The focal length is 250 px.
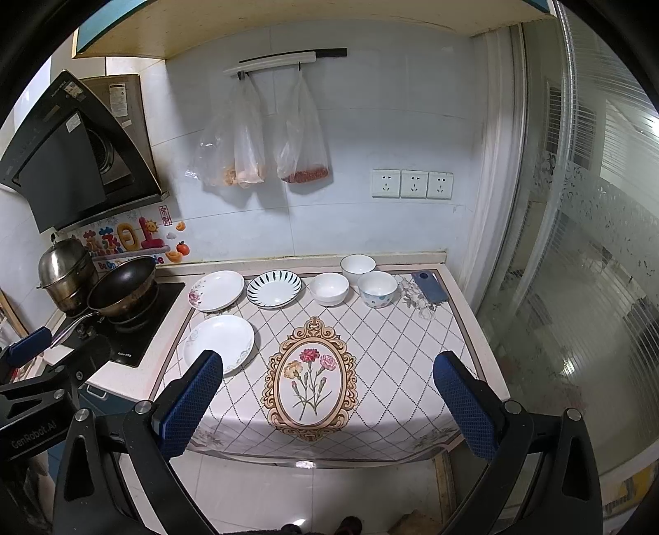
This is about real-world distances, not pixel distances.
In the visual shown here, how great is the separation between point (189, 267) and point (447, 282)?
96.5 centimetres

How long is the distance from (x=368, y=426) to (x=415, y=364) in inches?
7.49

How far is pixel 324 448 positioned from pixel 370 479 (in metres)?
0.63

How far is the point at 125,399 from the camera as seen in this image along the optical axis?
474 mm

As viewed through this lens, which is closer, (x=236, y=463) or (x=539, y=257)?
(x=539, y=257)

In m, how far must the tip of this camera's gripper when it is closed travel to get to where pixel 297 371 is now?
0.49

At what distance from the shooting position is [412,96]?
55.4cm

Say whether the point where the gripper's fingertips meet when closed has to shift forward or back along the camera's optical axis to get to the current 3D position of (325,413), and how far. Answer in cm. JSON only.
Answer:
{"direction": "forward", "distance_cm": 35.6}

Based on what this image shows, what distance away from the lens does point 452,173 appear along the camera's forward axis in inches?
27.19

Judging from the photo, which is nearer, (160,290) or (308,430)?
(308,430)

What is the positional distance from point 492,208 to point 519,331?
1.192 feet

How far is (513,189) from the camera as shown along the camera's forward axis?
54.6cm

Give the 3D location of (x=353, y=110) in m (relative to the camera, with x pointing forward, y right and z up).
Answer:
(0.589, 0.065, 0.465)

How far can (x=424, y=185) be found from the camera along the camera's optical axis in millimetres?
724

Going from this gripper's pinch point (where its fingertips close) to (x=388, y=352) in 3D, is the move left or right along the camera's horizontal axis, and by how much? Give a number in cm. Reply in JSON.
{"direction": "right", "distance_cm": 14.2}

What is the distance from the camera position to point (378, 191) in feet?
2.44

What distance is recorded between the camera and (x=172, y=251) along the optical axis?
87.9 centimetres

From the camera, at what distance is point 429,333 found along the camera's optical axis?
634 millimetres

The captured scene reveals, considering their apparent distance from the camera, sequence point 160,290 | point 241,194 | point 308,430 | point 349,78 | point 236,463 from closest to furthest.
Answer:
point 308,430 < point 349,78 < point 241,194 < point 160,290 < point 236,463

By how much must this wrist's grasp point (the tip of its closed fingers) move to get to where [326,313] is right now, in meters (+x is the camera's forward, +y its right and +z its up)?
(0.592, -0.010, -0.061)

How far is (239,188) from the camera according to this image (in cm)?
73.5

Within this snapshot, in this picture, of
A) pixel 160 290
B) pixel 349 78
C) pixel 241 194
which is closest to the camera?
pixel 349 78

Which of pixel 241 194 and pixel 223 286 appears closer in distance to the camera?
pixel 241 194

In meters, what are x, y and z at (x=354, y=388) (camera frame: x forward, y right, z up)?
(0.525, 0.054, -0.242)

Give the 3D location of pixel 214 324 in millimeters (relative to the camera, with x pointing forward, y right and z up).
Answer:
(699, -343, -137)

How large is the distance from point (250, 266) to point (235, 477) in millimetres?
1017

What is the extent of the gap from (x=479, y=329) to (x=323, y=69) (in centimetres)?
83.7
